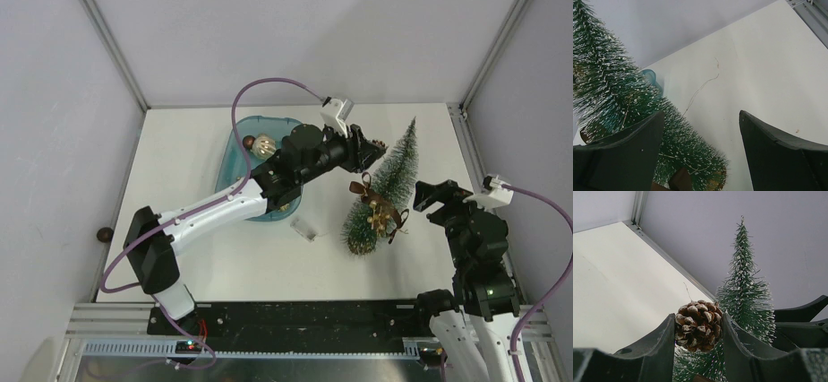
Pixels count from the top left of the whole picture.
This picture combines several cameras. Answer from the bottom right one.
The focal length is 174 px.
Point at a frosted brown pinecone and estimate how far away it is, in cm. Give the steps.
Position in the image: (699, 325)
Endpoints: (697, 350), (699, 300)
Span in pixels = √((699 − 697)² + (350 − 300)²) = 50 px
Physical span ≈ 3.9 cm
Depth = focal length × physical span ÷ span in pixels = 174 × 3.9 ÷ 50 = 13.6 cm
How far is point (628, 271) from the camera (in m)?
0.556
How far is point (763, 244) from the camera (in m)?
0.542
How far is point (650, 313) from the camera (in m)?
0.510
